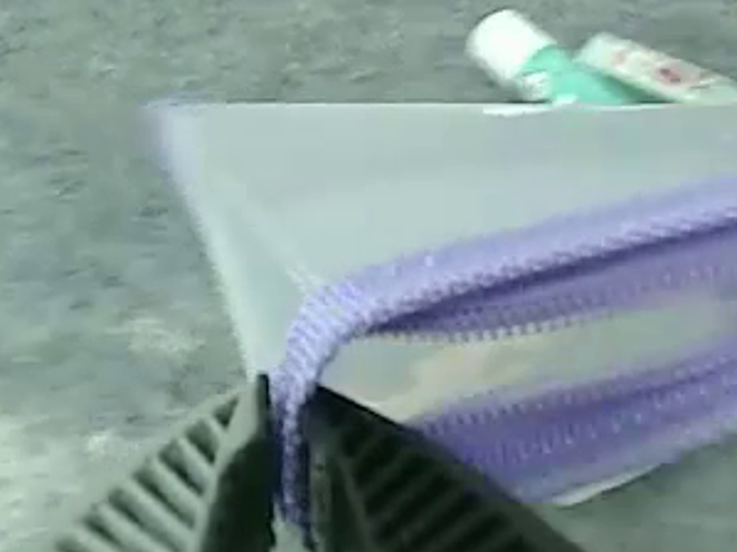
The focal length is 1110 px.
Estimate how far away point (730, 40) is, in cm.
37.3
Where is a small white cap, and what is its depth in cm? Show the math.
Location: (504, 40)
Endpoints: (484, 66), (529, 21)
Span in the image = √((529 - 484)² + (66 - 21)²) = 64 px
Actual span ≈ 2.0 cm
Depth = focal length × actual span / span in the image = 1110 × 2.0 / 64 = 34.7 cm
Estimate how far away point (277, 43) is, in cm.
36.7
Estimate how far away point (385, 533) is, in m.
0.101
